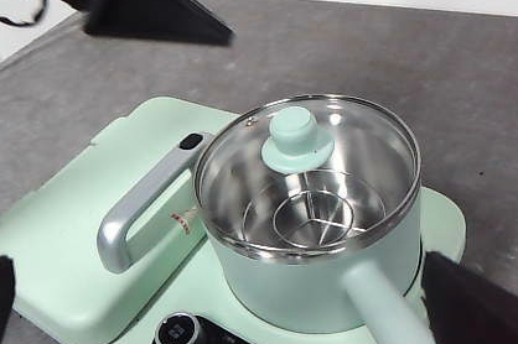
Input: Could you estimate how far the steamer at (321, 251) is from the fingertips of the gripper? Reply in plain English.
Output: The steamer at (321, 251) is located 222 mm from the end effector's fingertips.
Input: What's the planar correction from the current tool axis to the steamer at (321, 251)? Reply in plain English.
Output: The in-plane displacement from the gripper axis to the steamer at (321, 251) amounts to 61 mm right and 112 mm down.
